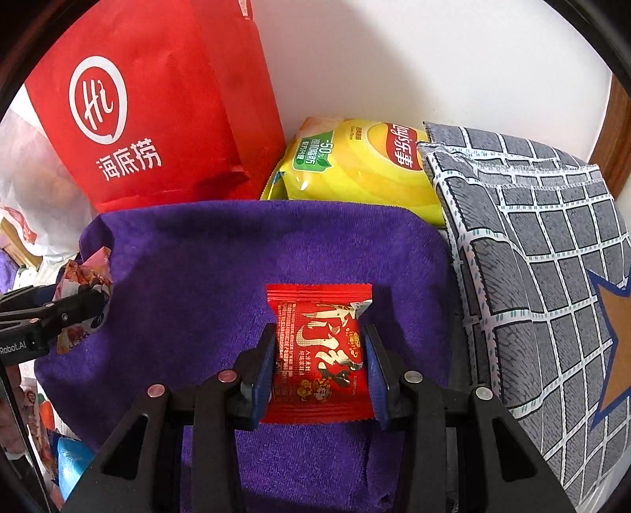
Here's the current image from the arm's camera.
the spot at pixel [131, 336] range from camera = 14.7 centimetres
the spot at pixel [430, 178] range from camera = 13.7 centimetres
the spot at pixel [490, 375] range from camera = 7.9 centimetres
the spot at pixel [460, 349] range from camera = 12.3 centimetres
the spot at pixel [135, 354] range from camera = 13.8 centimetres
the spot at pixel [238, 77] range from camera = 11.5 centimetres
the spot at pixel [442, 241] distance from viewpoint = 14.4 centimetres
